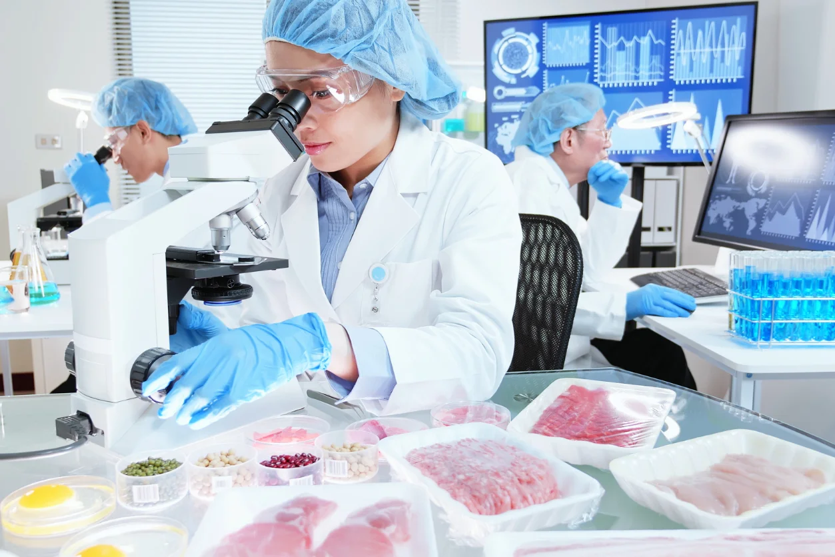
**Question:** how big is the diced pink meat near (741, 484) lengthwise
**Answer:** 15.3cm

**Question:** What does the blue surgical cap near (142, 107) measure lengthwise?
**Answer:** 25.8cm

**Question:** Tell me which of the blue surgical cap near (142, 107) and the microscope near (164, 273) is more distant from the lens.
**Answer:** The blue surgical cap

